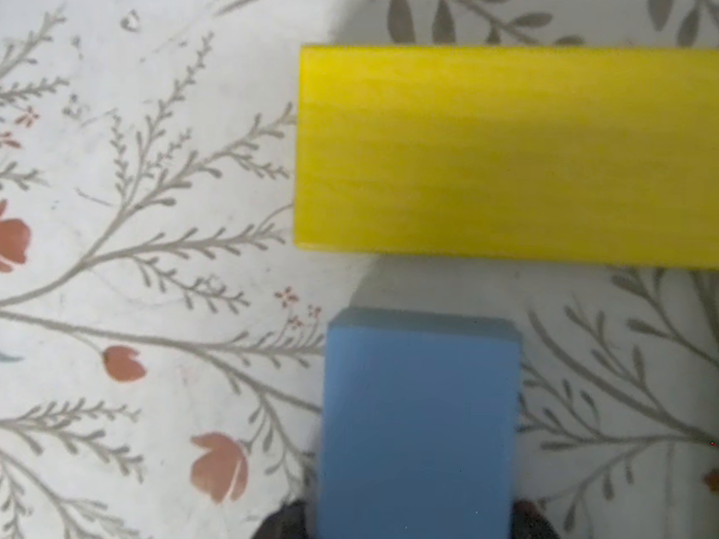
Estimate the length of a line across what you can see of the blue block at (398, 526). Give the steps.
Actual span: about 2.8 cm
Endpoints: (316, 522), (508, 533)
Apparent span = sqrt((508 - 316)^2 + (533 - 522)^2) = 192 px
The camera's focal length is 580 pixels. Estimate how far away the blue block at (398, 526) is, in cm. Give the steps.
Distance = focal length * actual span / apparent span = 580 * 2.8 / 192 = 8.5 cm
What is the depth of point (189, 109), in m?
0.102
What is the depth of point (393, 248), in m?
0.085
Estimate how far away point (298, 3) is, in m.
0.099
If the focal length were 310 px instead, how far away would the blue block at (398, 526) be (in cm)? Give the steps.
Distance = focal length * actual span / apparent span = 310 * 2.8 / 192 = 4.5 cm
